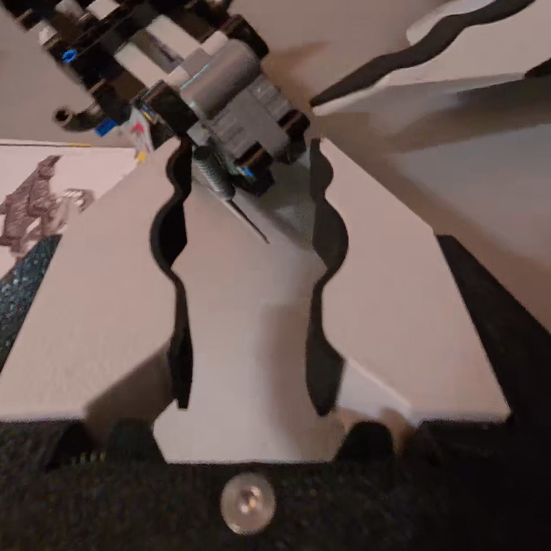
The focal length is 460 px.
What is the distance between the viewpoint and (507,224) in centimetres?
18.4

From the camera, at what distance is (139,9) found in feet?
0.474

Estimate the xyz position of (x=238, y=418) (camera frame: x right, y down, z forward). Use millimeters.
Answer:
(-16, 54, 197)

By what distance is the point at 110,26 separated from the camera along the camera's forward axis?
145 millimetres

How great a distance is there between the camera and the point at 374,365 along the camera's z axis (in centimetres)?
7.3

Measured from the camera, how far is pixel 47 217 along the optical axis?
0.768 feet

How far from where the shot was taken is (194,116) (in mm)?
135

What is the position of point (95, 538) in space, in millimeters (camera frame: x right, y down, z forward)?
(-19, 26, 52)

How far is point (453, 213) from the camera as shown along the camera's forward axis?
189mm

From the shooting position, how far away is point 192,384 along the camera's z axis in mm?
203

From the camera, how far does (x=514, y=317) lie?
8.2 centimetres
